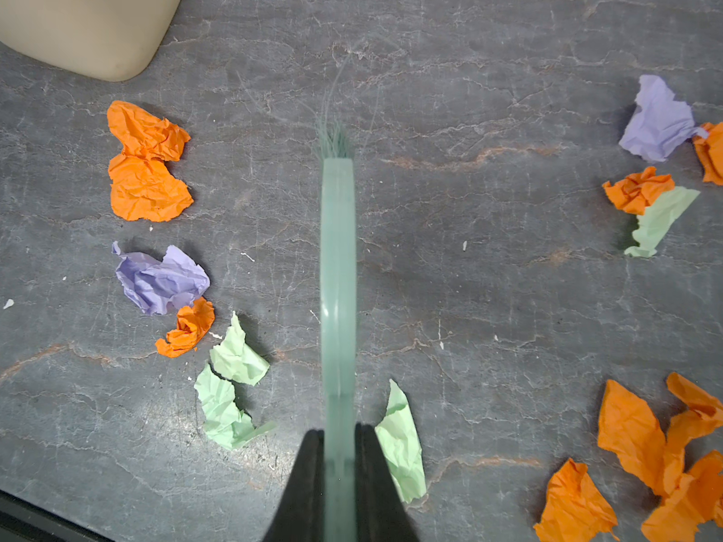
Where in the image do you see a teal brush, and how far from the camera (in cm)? (337, 263), 8 cm
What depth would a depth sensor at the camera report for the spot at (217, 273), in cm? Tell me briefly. Somewhere near 28 cm.
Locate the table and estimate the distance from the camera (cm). (476, 305), 28 cm
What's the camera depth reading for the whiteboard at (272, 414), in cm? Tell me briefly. I'd need a view that shows the whiteboard, and this one doesn't.
